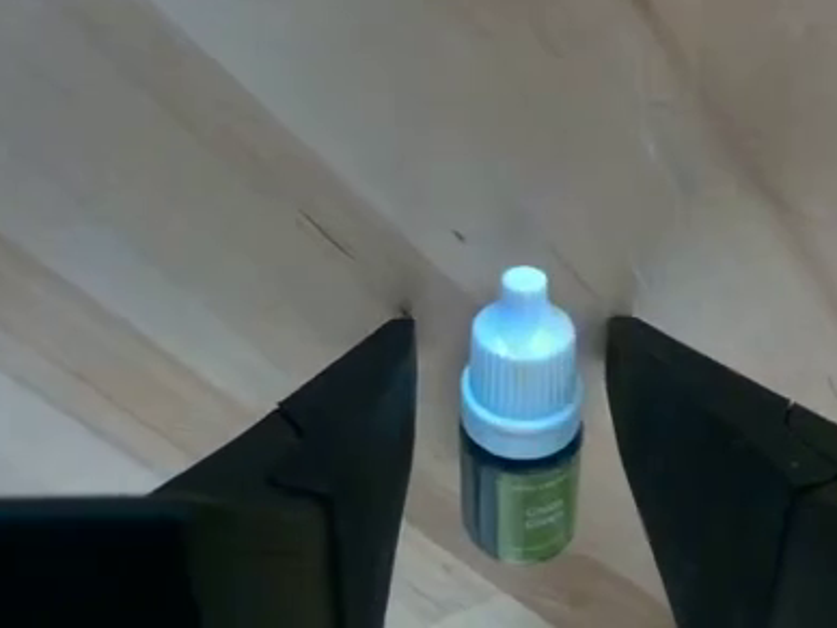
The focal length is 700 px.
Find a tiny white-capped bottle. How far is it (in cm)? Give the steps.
Pixel: (518, 383)
Edges: (460, 414), (579, 414)
Span in pixels = 579 − 460 = 119 px
Physical span ≈ 1.7 cm
Distance = focal length × physical span / span in pixels = 700 × 1.7 / 119 = 10.0 cm
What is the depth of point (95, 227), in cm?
10.1
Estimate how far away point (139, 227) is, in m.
0.101
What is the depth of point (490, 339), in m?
0.095
